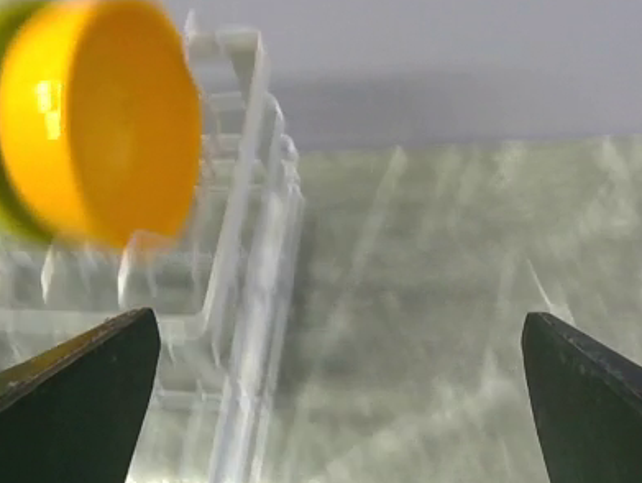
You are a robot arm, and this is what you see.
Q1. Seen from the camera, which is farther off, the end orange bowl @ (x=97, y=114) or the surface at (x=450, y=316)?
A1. surface at (x=450, y=316)

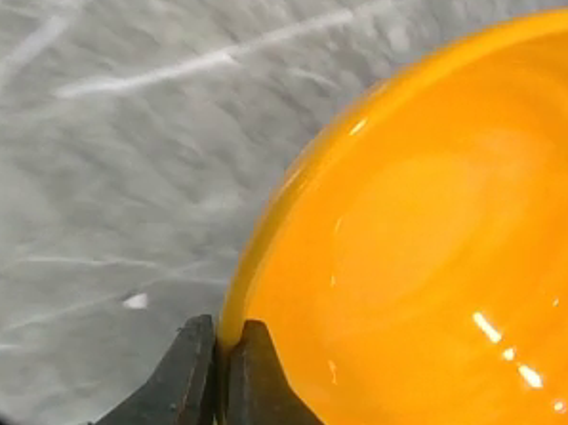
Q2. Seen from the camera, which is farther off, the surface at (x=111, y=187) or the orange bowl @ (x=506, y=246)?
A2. surface at (x=111, y=187)

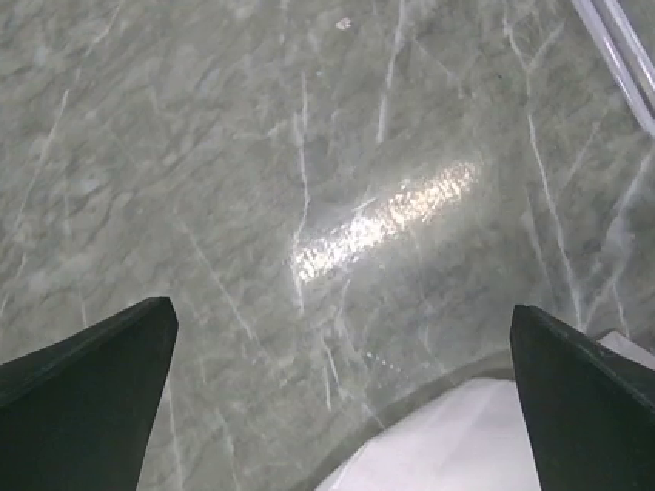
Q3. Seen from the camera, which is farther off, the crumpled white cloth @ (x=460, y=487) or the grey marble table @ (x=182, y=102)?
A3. grey marble table

